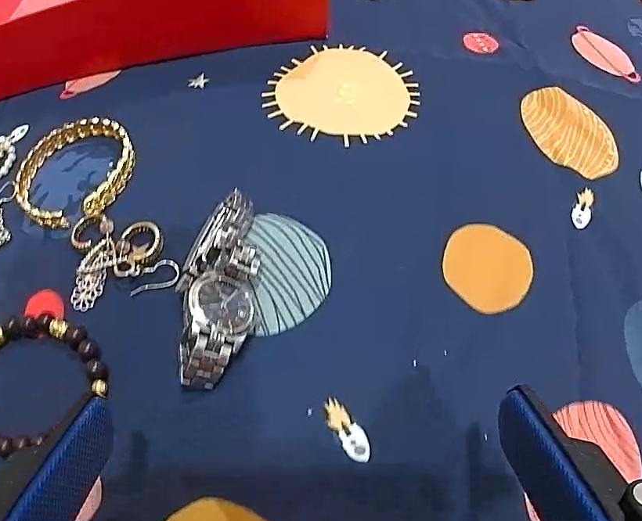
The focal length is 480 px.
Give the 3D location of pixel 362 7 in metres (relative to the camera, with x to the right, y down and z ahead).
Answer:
(0.024, -0.145, 0.251)

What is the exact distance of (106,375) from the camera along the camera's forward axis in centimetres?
14.9

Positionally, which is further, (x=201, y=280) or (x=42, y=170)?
(x=42, y=170)

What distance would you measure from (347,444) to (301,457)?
0.01 metres

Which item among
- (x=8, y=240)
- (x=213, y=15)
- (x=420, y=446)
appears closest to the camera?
(x=420, y=446)

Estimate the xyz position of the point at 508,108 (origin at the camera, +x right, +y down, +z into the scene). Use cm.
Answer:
(8.7, -7.1, 20.6)

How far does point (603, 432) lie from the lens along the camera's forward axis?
0.436 feet

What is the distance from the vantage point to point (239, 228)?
17.2 centimetres

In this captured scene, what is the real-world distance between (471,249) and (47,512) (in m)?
0.15

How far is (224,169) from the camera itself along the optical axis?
19.2cm

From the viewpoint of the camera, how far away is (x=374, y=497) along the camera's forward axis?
0.13m

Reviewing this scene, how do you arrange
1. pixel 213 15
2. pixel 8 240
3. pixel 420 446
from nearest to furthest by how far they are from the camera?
pixel 420 446 < pixel 8 240 < pixel 213 15

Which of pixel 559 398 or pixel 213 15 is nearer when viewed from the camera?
pixel 559 398

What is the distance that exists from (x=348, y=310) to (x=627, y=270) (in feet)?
0.37

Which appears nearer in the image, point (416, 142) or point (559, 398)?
point (559, 398)

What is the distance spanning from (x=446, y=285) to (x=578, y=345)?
52mm

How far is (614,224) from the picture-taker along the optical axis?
17.3 centimetres

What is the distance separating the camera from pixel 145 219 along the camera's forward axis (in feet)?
0.60

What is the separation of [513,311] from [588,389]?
0.126ft

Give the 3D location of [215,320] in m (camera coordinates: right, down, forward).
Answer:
(-0.033, 0.019, 0.148)

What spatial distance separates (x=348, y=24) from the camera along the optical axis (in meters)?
0.24

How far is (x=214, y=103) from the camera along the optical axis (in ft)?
0.69

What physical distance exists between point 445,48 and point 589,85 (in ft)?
0.26
